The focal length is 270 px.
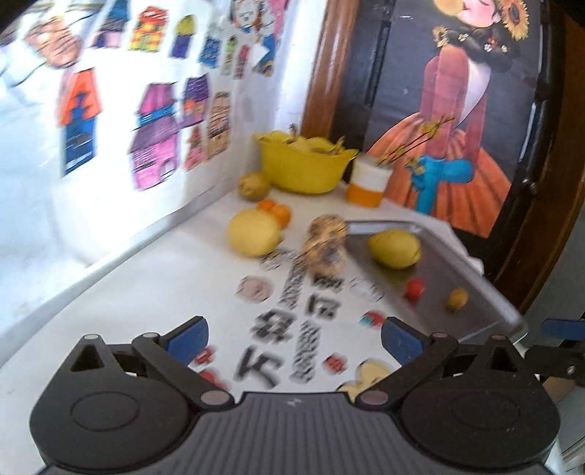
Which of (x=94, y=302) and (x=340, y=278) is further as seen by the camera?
(x=340, y=278)

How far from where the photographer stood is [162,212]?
0.28 meters

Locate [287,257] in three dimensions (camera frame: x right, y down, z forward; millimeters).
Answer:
(-8, 6, 333)

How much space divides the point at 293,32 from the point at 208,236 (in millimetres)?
548

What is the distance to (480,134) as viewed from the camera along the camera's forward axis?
0.69 meters

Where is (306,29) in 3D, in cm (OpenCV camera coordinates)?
(2.8, -54.3, 49.1)

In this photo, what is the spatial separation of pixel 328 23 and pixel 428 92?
1.318 feet

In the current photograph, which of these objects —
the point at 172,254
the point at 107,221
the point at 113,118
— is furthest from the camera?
the point at 172,254

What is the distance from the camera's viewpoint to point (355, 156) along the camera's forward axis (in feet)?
1.71

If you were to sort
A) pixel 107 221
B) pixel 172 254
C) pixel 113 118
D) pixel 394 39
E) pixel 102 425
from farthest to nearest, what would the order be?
pixel 394 39, pixel 172 254, pixel 107 221, pixel 113 118, pixel 102 425

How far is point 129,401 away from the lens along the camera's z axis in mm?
49

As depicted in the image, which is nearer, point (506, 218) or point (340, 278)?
point (340, 278)

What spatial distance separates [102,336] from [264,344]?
5.10 inches

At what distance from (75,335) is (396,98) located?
0.92 m

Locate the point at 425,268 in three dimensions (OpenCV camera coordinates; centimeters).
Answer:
(19.5, 2.3, 37.1)

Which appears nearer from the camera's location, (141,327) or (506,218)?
(141,327)

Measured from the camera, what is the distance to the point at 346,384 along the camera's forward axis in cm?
19.1

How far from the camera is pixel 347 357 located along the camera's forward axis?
0.21 metres

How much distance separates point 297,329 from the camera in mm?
234

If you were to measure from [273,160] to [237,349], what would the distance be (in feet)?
1.26

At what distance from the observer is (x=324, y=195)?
0.56 meters

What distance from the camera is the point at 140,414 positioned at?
0.04 meters

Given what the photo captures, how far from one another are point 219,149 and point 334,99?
358 mm
